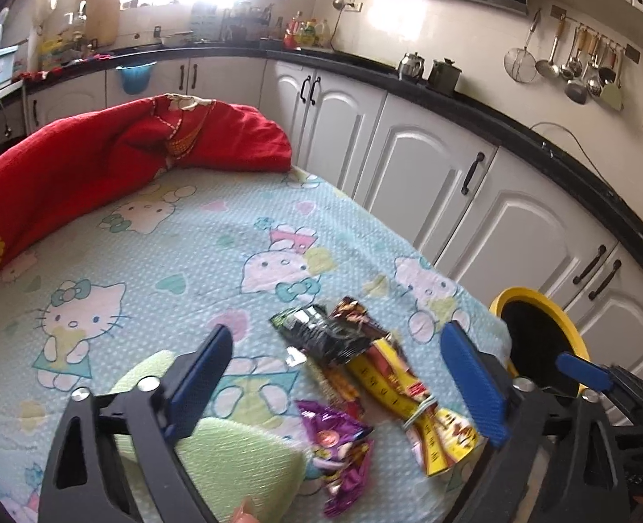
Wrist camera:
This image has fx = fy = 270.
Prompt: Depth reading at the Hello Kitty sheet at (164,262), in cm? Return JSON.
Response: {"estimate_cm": 24}

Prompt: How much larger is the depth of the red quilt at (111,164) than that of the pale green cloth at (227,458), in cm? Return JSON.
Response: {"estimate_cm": 16}

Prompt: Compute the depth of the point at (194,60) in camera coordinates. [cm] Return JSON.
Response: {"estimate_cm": 94}

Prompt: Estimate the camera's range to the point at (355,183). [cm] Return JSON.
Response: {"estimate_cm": 99}

